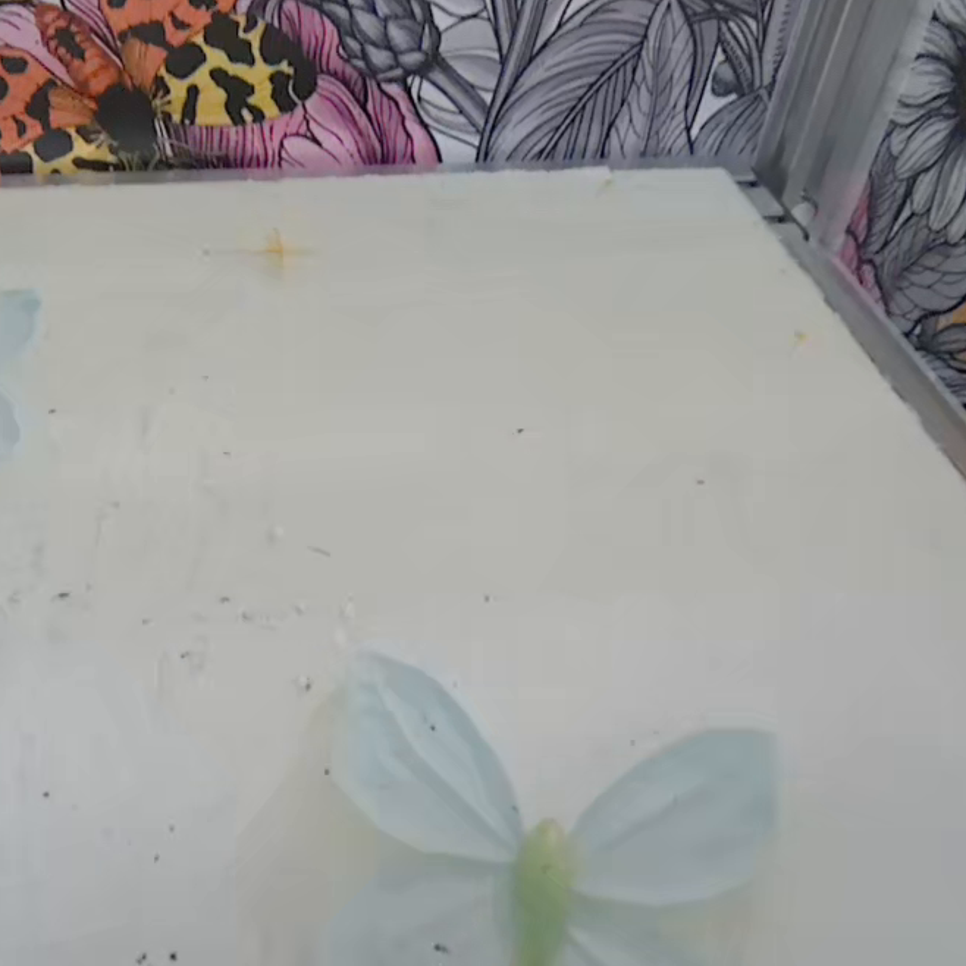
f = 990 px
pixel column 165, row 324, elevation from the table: 0 millimetres.
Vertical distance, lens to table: 208 millimetres.
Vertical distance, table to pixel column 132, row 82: 17 millimetres.
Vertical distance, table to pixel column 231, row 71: 21 millimetres.
